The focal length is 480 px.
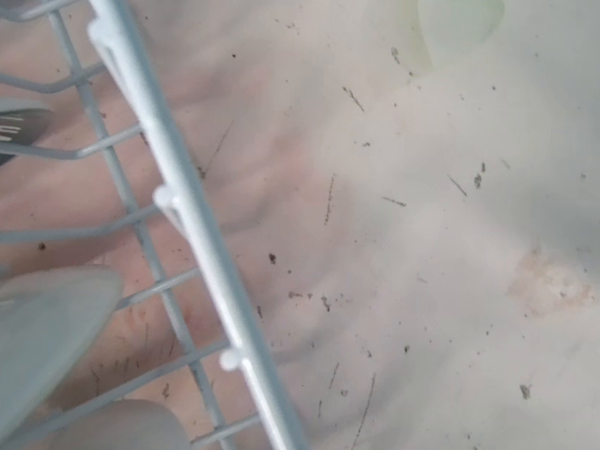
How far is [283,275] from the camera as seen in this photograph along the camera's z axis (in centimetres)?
19.3

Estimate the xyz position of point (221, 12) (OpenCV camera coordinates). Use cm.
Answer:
(-2.9, -7.8, 20.1)

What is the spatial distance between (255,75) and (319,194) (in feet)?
0.166

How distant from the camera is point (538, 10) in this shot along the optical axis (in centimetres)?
17.1

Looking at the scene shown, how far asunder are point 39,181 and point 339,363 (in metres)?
0.140

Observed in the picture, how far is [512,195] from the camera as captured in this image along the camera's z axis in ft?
0.565

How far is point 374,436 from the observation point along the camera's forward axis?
0.183 metres

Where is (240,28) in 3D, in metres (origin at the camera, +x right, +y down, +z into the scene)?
(-0.021, -0.072, 0.199)

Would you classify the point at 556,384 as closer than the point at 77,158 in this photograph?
Yes

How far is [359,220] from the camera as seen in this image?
186 millimetres

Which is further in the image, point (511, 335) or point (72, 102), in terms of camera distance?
point (72, 102)

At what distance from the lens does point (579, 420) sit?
165 mm

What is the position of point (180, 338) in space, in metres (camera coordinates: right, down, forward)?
(-0.046, 0.043, 0.203)

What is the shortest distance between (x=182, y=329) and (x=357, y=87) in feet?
0.371

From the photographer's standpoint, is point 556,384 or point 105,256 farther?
point 105,256

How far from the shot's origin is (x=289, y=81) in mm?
194

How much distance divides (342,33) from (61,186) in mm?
127

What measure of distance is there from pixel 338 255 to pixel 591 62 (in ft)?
0.382

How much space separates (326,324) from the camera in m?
0.188

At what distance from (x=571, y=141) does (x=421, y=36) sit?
0.221 ft

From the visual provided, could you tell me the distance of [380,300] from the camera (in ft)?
0.602
